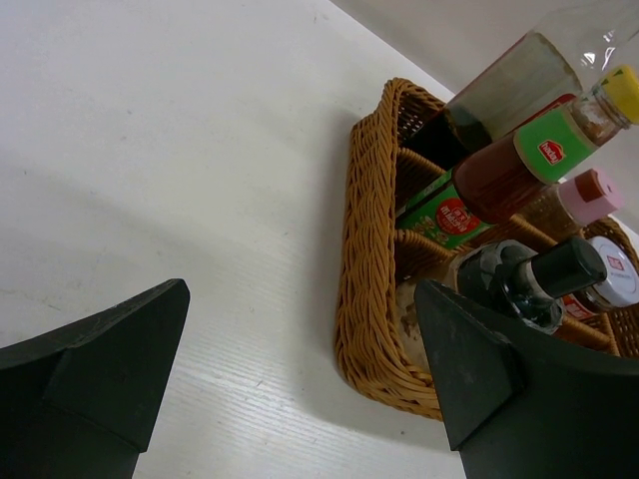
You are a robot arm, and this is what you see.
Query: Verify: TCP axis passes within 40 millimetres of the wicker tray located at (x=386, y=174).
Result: No.
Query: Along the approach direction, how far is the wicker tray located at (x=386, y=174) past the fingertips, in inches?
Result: Approximately 5.4 inches.
